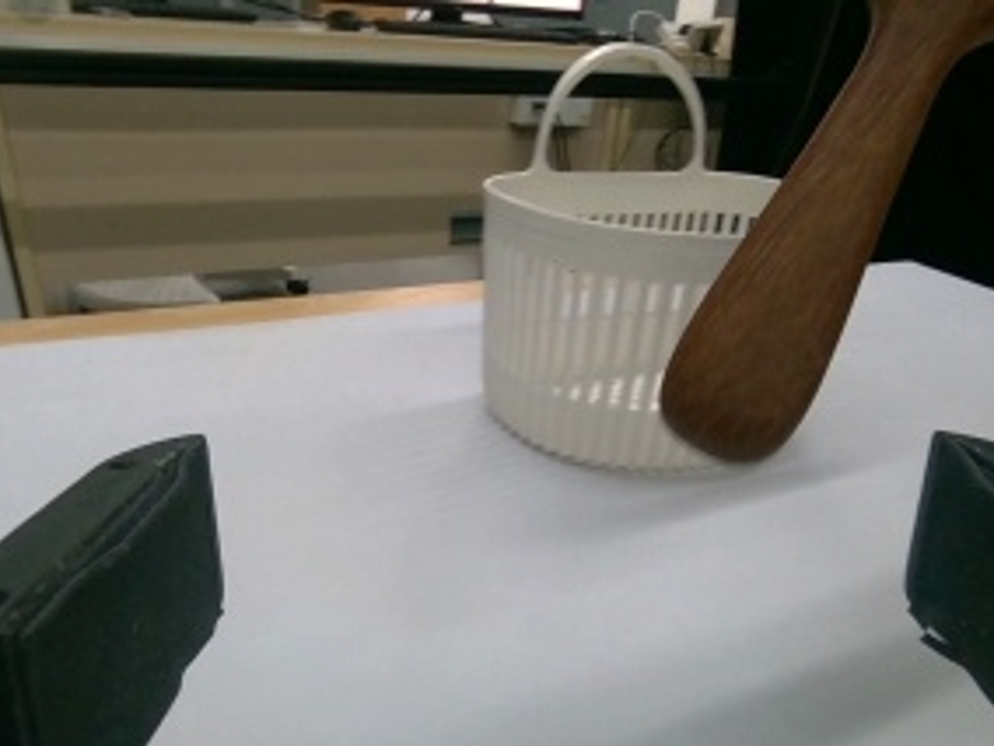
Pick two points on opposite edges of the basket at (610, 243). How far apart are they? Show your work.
Actual size ≈ 18.9 cm
Edges: (568, 455), (661, 49)
Apparent size = √((661 − 568)² + (455 − 49)²) = 417 px
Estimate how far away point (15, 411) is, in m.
0.327
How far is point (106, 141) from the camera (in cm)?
124.8
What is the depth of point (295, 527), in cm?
26.8
